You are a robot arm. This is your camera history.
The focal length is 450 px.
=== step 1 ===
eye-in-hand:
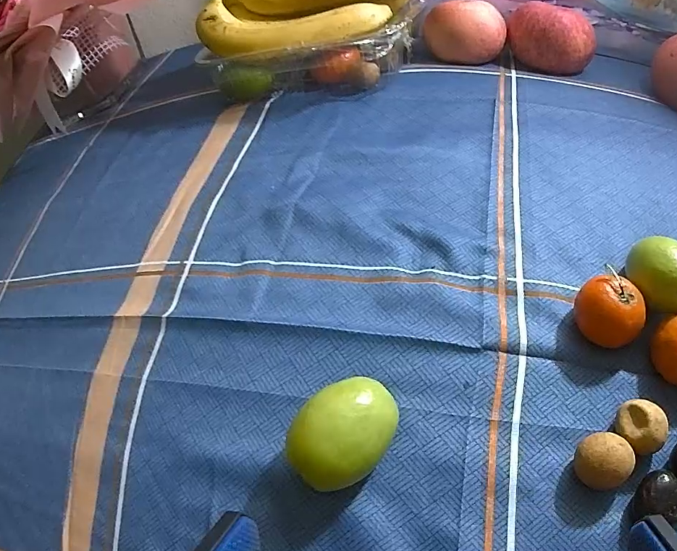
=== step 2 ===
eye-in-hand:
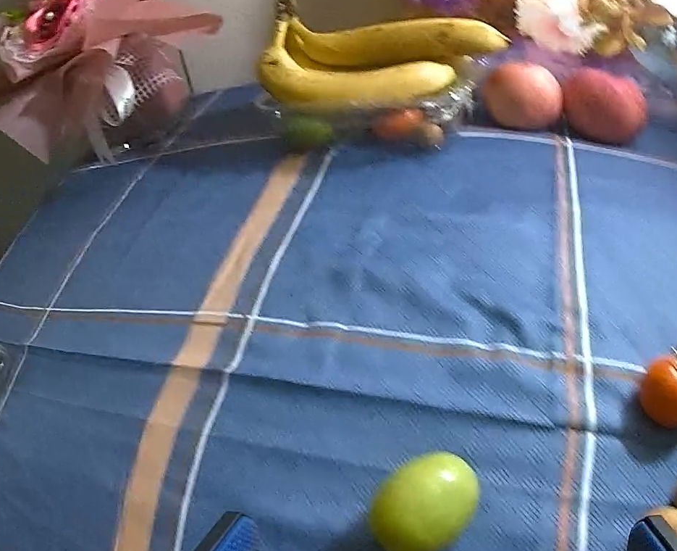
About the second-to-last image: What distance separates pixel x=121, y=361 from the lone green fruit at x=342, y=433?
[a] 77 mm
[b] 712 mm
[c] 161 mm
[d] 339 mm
c
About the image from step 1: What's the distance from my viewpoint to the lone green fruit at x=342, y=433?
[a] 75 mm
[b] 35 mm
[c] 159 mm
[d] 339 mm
c
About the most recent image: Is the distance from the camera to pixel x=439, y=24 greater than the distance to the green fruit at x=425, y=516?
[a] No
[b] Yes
b
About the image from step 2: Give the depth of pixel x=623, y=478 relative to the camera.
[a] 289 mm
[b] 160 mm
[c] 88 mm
b
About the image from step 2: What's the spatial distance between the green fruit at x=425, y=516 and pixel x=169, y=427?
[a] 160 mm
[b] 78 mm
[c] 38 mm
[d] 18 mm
a
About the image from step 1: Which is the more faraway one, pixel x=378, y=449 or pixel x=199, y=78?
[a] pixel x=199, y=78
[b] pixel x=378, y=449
a
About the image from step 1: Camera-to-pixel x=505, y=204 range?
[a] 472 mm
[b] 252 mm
b
